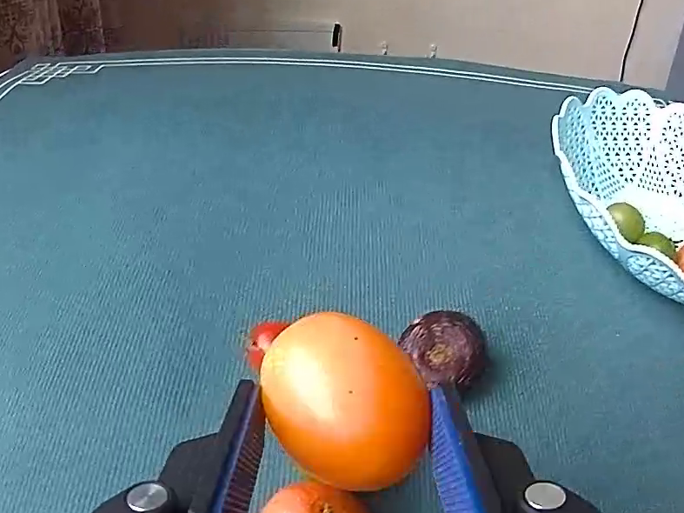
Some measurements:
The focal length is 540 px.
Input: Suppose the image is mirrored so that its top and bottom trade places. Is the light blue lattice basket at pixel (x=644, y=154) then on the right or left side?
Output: right
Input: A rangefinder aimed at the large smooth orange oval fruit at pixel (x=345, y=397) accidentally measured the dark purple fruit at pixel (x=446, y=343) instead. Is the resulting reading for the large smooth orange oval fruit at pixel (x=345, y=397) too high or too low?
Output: too high
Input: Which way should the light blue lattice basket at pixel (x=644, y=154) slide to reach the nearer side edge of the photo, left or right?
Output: right
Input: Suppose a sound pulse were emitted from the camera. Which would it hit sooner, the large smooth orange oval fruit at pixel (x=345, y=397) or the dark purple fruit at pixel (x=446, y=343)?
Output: the large smooth orange oval fruit
